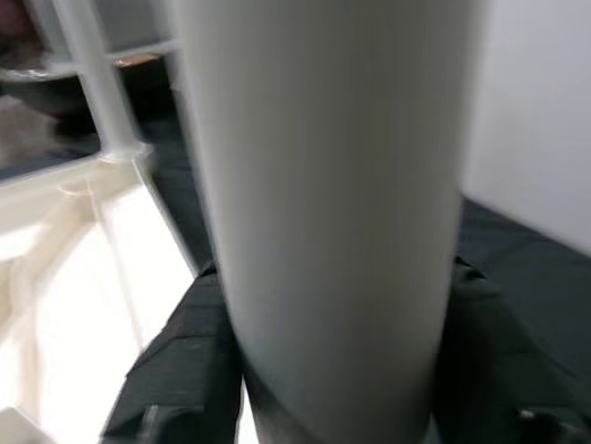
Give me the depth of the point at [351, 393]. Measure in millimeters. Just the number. 66
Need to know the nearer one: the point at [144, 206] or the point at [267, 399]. point at [267, 399]
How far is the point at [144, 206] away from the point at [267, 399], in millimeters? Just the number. 384
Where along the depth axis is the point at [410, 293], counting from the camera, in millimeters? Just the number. 60
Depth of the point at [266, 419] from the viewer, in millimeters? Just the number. 74
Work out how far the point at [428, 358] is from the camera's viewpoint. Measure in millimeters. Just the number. 68
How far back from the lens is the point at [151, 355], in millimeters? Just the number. 65
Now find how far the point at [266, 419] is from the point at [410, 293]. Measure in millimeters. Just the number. 33
